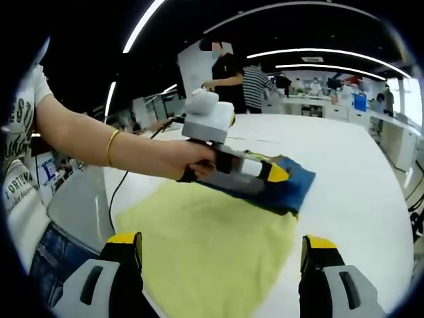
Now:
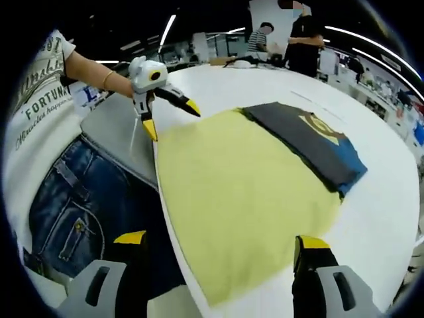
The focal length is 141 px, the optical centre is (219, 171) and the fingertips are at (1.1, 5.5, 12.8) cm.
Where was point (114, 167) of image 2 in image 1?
[84, 252]
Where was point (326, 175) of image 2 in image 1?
[273, 203]
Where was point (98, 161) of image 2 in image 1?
[69, 247]
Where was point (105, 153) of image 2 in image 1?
[73, 239]
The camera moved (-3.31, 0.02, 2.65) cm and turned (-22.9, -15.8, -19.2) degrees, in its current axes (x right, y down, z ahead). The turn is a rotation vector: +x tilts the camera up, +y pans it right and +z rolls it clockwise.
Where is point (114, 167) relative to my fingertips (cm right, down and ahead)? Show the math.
Match in image 1: (84, 252)
Lens distortion: too large to triangulate
Estimated depth: about 17.3 cm
Right of the camera: about -16.1 cm
Down from the camera: about -0.5 cm
Offset = (right, down, depth) - fingertips = (-16.1, -0.5, 17.3) - (1.1, 5.5, 12.8) = (-17.2, -6.0, 4.5) cm
Between the fingers? no
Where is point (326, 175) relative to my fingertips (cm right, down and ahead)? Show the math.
Match in image 1: (273, 203)
Lens distortion: too large to triangulate
Estimated depth: about 18.6 cm
Right of the camera: about 18.1 cm
Down from the camera: about 0.8 cm
Offset = (right, down, depth) - fingertips = (18.1, 0.8, 18.6) - (1.1, 5.5, 12.8) = (17.0, -4.7, 5.8) cm
Between the fingers? no
